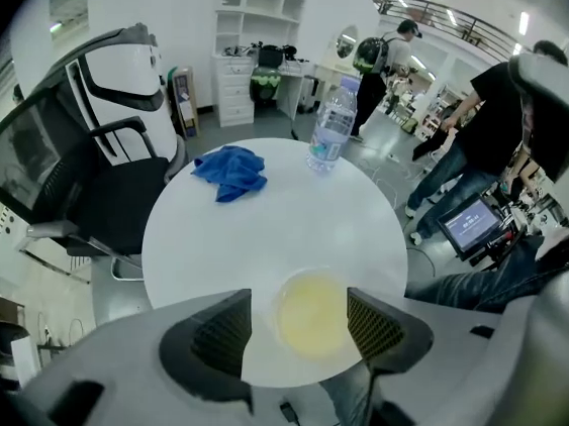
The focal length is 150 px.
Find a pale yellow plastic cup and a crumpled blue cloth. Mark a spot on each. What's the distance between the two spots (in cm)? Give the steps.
Pale yellow plastic cup: at (310, 315), depth: about 18.1 cm
Crumpled blue cloth: at (229, 174), depth: about 24.2 cm
Offset in the image plane: about 24.4 cm
Depth offset = 24.2 - 18.1 = 6.1 cm
Total distance = sqrt(offset in the image plane^2 + depth offset^2) = sqrt(24.4^2 + 6.1^2) = 25.2 cm
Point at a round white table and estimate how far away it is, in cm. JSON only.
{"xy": [240, 246], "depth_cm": 21.2}
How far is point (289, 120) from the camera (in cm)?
185.2
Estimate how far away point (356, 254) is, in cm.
24.4
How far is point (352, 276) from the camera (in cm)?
22.3
